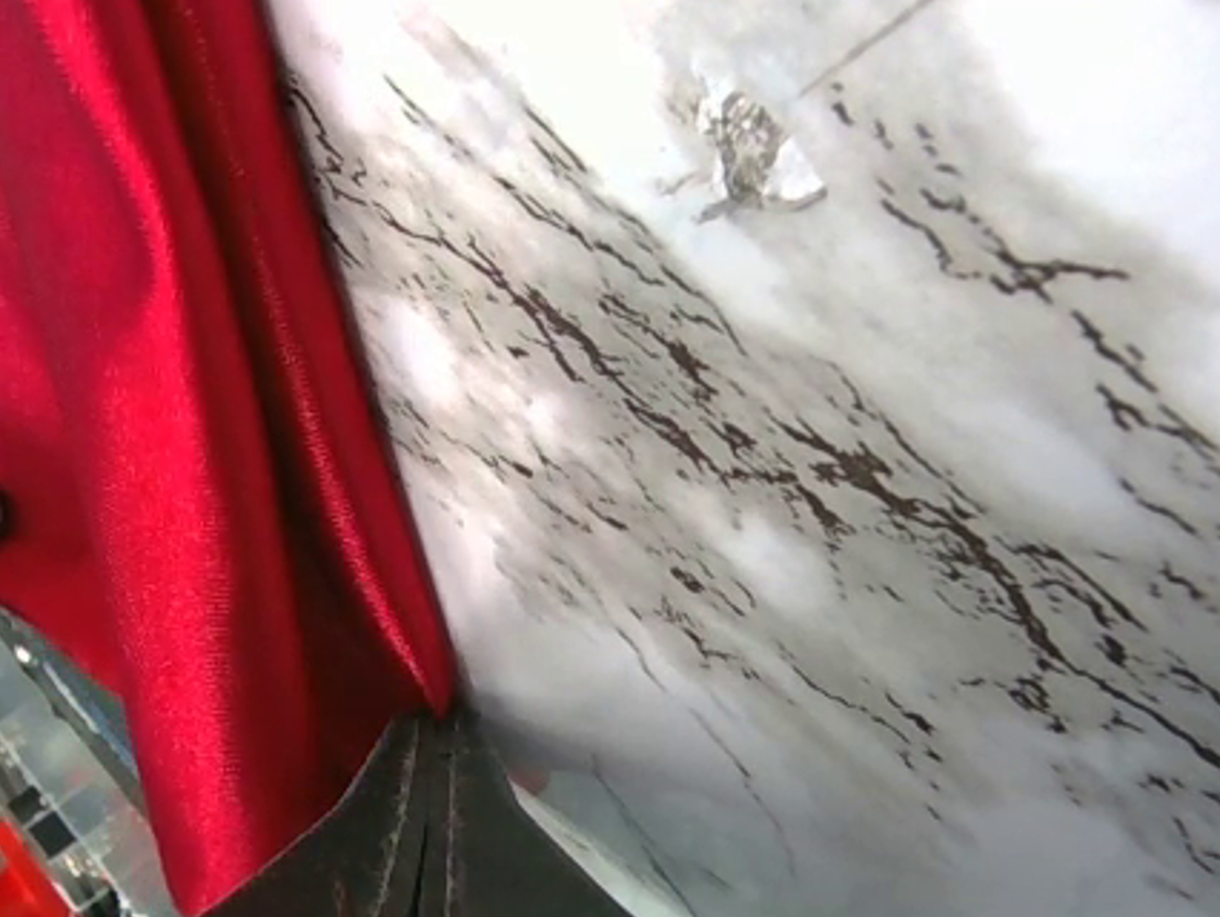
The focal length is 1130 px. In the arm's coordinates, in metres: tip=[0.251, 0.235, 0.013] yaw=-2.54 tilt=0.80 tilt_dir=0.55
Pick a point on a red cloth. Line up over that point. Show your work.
Red cloth: at (12, 107)
Where the gripper would land: (457, 725)
Error right in the image ≈ -0.043 m
Error up in the image ≈ 0.075 m
Image right, in the arm's axes = (cos(yaw), sin(yaw)) = (cos(-2.54), sin(-2.54)) = (-0.824, -0.566)
Image up, in the arm's axes = (-sin(yaw), cos(yaw)) = (0.566, -0.824)
Move = error right × image right + error up × image up = -0.043 × (-0.824, -0.566) + 0.075 × (0.566, -0.824) = (0.078, -0.037) m
New position = tip + move = (0.251, 0.235) + (0.078, -0.037) = (0.329, 0.198) m
Distance to move = √(0.078² + (-0.037)²) = 0.086 m
Already lined up (within 0.02 m)? 0.086 ≥ 0.02, so no
